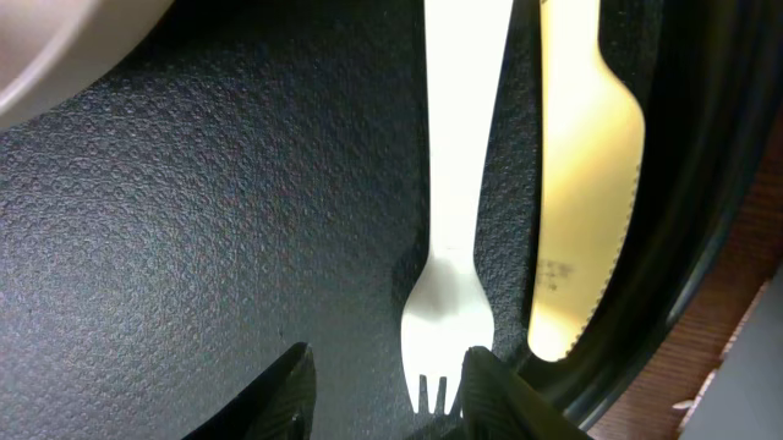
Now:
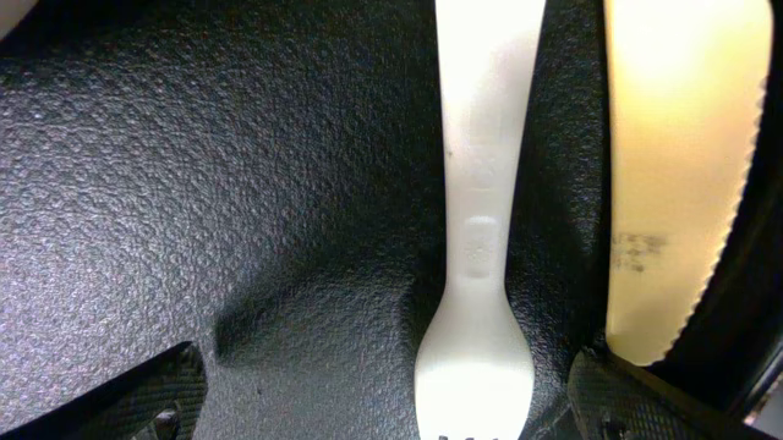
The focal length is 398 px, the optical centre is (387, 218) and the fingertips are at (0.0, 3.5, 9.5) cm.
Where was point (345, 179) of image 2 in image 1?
[354, 165]
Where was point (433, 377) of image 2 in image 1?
[417, 329]
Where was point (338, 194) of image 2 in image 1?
[348, 177]
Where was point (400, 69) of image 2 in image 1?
[397, 83]
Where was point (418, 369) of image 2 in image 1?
[404, 322]
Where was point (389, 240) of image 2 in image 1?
[386, 213]
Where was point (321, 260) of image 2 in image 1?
[333, 227]
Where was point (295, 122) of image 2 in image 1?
[317, 121]
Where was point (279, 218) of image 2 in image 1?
[303, 193]
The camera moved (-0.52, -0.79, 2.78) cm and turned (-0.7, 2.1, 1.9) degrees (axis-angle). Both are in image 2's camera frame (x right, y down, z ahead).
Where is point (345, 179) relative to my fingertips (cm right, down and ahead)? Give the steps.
Same point in image 1: (354, 165)
Lens distortion: small
Without the rotation = (354, 165) rotated by (0.7, -2.1, -1.9) degrees = (337, 161)
Disparity in y = 161 - 179 = -18 px
Pixels from centre = 161 - 218 = -57 px
Depth = (focal length * move down - pixels from centre * move ahead) / disparity = (398 * (-0.79) - (-57) * 2.78) / (-18) = (-314.42 - (-158.46)) / (-18) = -155.96 / (-18) = 8.7 cm
Right of the camera = (x - centre x) * depth / focal length = (345 - 387) * 8.7 / 398 = -0.9 cm
Down from the camera = (y - centre y) * depth / focal length = (179 - 218) * 8.7 / 398 = -0.9 cm
Offset = (right, down, depth) - fingertips = (-0.9, -0.9, 8.7) - (0.0, 3.5, 9.5) = (-0.9, -4.4, -0.8) cm
Between the fingers? no
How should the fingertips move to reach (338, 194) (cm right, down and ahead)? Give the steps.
Same point in image 1: (348, 177)
Lens distortion: small
Without the rotation = (348, 177) rotated by (0.7, -2.1, -1.9) degrees = (332, 173)
Disparity in y = 173 - 194 = -21 px
Pixels from centre = 173 - 218 = -45 px
Depth = (focal length * move down - pixels from centre * move ahead) / disparity = (398 * (-0.79) - (-45) * 2.78) / (-21) = (-314.42 - (-125.1)) / (-21) = -189.32 / (-21) = 9.0 cm
Right of the camera = (x - centre x) * depth / focal length = (338 - 387) * 9.0 / 398 = -1.1 cm
Down from the camera = (y - centre y) * depth / focal length = (194 - 218) * 9.0 / 398 = -0.5 cm
Offset = (right, down, depth) - fingertips = (-1.1, -0.5, 9.0) - (0.0, 3.5, 9.5) = (-1.1, -4.0, -0.5) cm
Between the fingers? no
